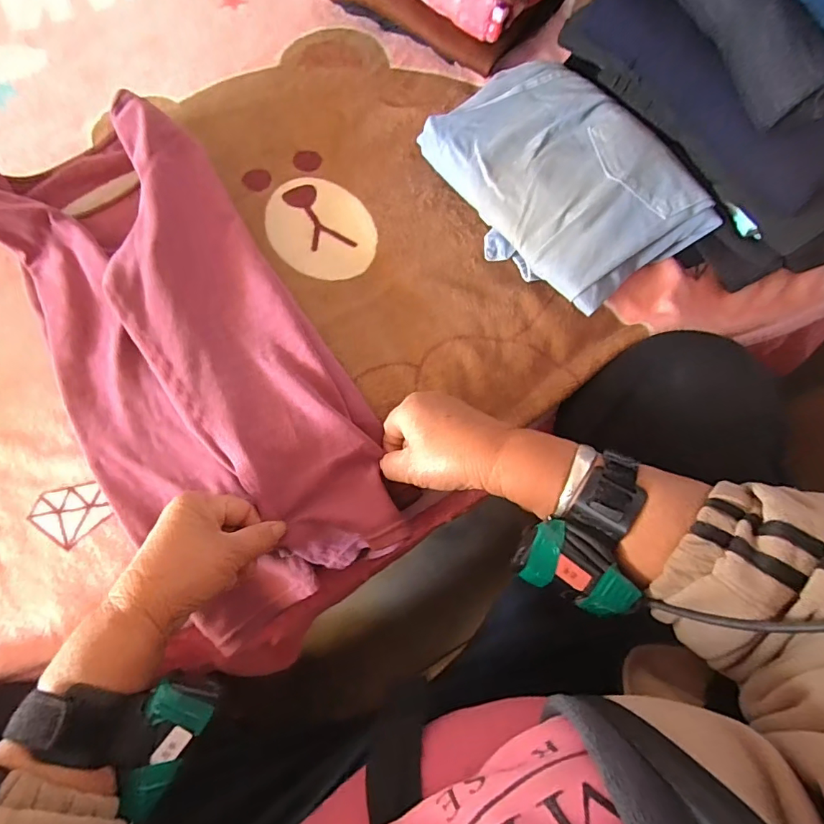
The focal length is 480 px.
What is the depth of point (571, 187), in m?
0.42
